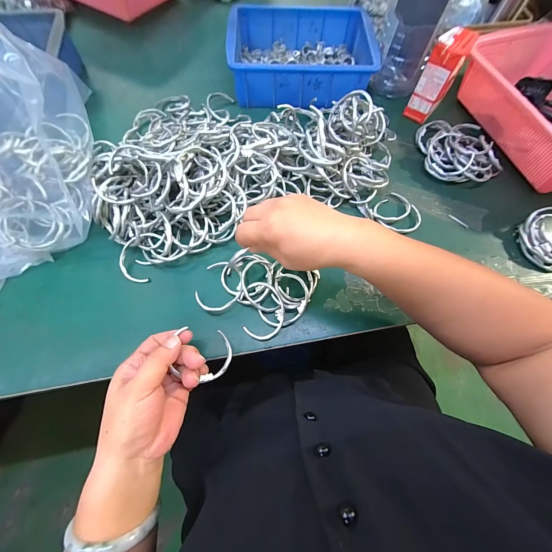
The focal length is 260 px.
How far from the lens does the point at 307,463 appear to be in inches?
7.29

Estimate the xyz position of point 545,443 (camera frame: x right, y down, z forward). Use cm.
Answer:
(19.7, 12.3, 18.9)

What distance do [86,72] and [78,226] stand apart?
358 mm

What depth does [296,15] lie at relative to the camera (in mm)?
462

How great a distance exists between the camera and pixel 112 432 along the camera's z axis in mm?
203

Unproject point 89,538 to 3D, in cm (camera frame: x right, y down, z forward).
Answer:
(-13.7, 19.3, 19.0)

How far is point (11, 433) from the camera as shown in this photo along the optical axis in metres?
0.839

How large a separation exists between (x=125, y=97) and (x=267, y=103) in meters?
0.255

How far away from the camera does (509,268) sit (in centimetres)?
35.3

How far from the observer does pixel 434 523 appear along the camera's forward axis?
0.460ft

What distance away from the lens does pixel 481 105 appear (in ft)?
1.424

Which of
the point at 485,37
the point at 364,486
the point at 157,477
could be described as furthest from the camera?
the point at 485,37

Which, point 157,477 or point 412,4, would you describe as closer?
point 157,477

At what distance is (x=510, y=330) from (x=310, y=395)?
0.188 meters

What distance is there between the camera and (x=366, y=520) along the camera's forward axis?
147 mm

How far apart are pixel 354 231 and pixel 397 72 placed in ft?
1.368

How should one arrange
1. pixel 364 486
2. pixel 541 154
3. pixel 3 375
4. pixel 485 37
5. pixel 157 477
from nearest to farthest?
pixel 364 486, pixel 157 477, pixel 3 375, pixel 541 154, pixel 485 37

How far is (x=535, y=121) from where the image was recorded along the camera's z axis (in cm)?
36.3

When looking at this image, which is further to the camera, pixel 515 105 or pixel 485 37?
pixel 485 37

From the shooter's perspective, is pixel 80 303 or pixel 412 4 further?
pixel 412 4

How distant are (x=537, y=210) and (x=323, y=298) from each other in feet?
1.064

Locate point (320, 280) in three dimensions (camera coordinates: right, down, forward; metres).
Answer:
(0.059, 0.006, 0.343)

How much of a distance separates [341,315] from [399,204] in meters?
0.199
